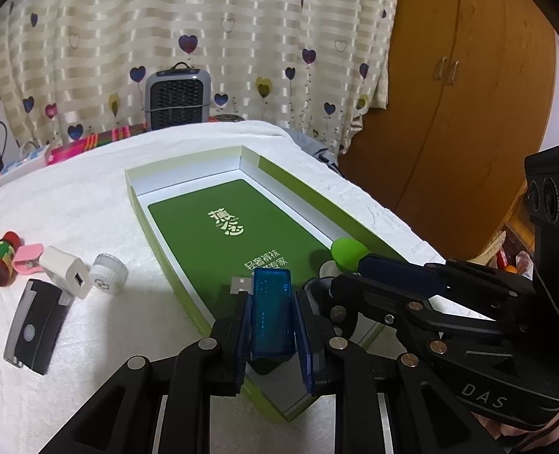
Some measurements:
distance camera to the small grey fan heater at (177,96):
32.7 cm.
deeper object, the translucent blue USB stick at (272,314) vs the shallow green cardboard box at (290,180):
The shallow green cardboard box.
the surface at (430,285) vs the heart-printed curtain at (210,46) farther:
The heart-printed curtain at (210,46).
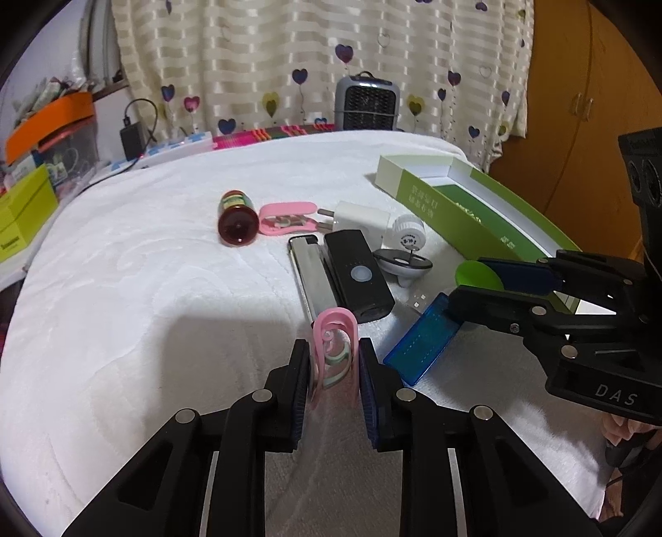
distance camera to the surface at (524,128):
64.9 cm.
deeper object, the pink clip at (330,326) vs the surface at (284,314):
The surface at (284,314).
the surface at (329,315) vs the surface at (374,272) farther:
The surface at (374,272).
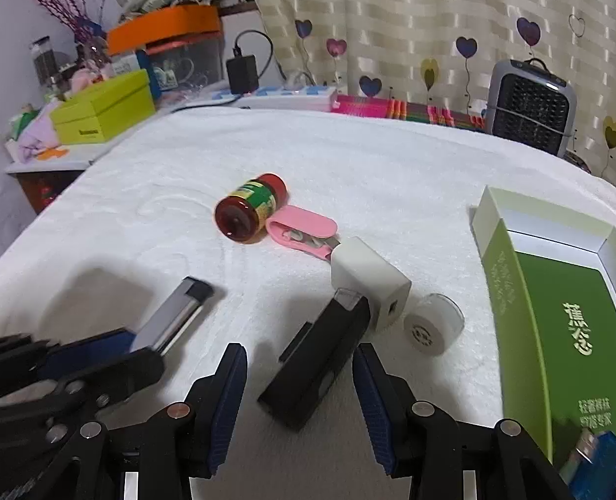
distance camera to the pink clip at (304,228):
18.1 cm.
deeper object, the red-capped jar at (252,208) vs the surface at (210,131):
The surface at (210,131).
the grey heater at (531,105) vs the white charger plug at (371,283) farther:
The grey heater.
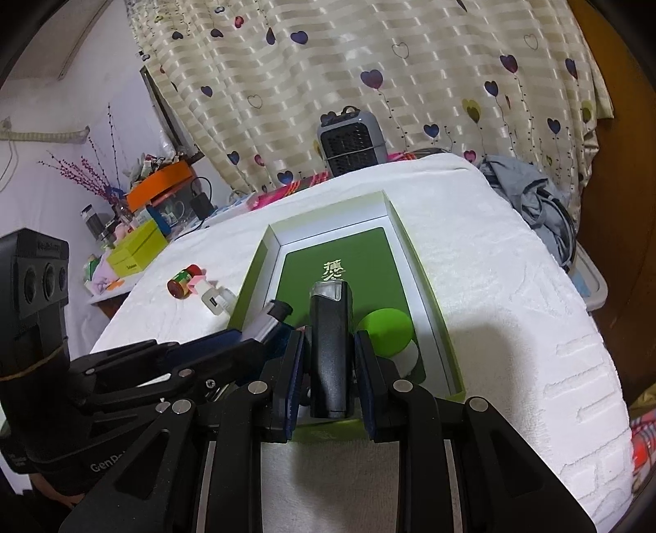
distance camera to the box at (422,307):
17.1 cm.
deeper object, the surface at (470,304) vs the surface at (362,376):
The surface at (470,304).
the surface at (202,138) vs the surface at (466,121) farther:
The surface at (202,138).
